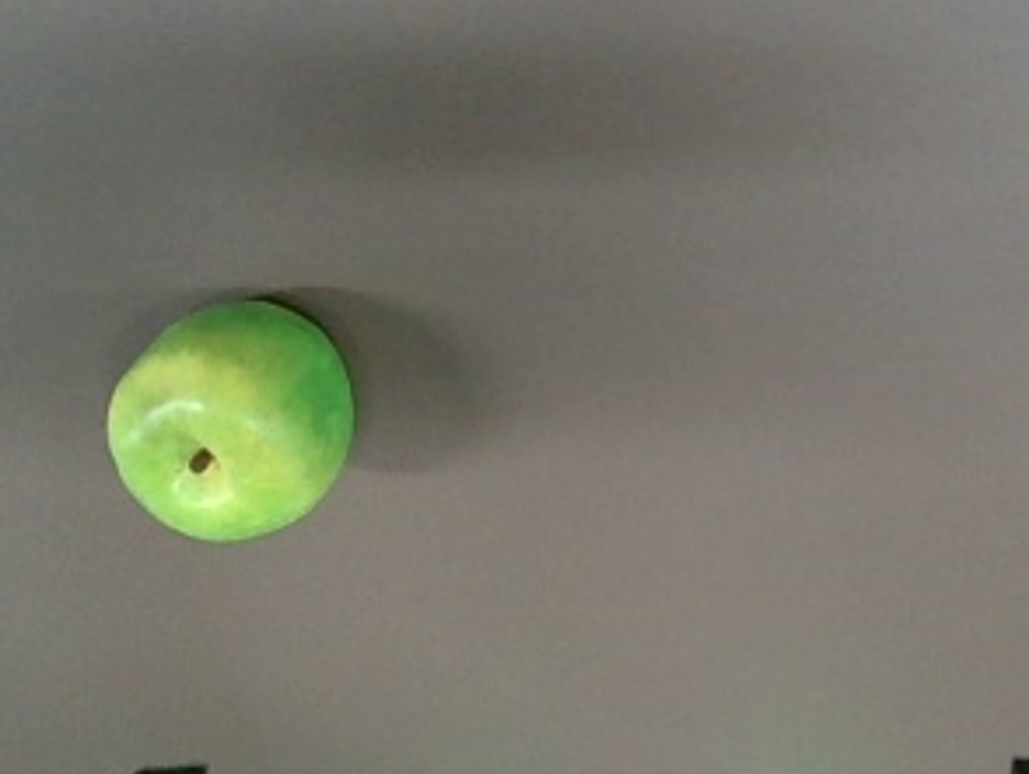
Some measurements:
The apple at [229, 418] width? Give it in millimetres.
approx. 85 mm
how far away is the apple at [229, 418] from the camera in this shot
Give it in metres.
approx. 0.453 m
